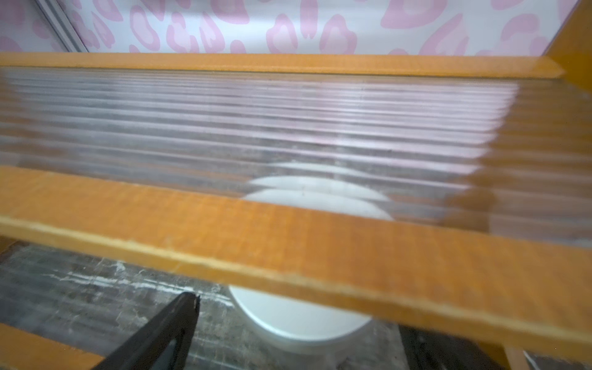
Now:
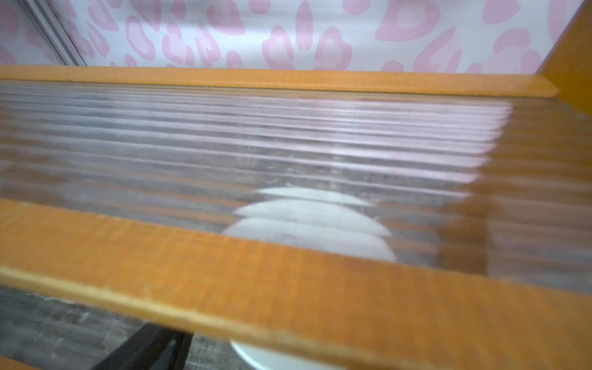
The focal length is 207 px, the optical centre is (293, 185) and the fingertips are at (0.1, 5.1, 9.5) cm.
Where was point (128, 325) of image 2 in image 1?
[139, 304]
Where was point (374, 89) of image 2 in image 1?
[379, 71]
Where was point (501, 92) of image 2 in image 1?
[507, 73]
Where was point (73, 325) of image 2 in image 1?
[88, 304]
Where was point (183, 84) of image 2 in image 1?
[191, 69]
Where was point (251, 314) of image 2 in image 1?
[265, 260]
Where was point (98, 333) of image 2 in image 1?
[111, 311]
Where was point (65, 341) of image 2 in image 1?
[80, 318]
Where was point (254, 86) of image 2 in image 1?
[260, 70]
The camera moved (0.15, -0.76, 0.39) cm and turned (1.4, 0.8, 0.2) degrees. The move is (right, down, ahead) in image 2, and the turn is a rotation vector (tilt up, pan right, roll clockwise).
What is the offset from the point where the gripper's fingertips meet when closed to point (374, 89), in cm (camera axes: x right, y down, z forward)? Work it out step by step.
Match in image 1: (379, 71)
Lens distortion: small, but non-square pixels can throw off triangulation
Depth ≈ 13.7 cm
Right of the camera ≈ 5.3 cm
Down from the camera ≈ -6.0 cm
Offset = (right, down, depth) − fingertips = (5.3, -6.0, 13.7) − (0.1, 5.1, 9.5) = (5.2, -11.1, 4.2) cm
Is that point where the fingertips would close? no
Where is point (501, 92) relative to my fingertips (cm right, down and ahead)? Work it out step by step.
Match in image 1: (507, 73)
Lens distortion: small, but non-square pixels can throw off triangulation
Depth ≈ 12.8 cm
Right of the camera ≈ 12.9 cm
Down from the camera ≈ -5.4 cm
Offset = (right, down, depth) − fingertips = (12.9, -5.4, 12.8) − (0.1, 5.1, 9.5) = (12.8, -10.5, 3.3) cm
Is that point where the fingertips would close? no
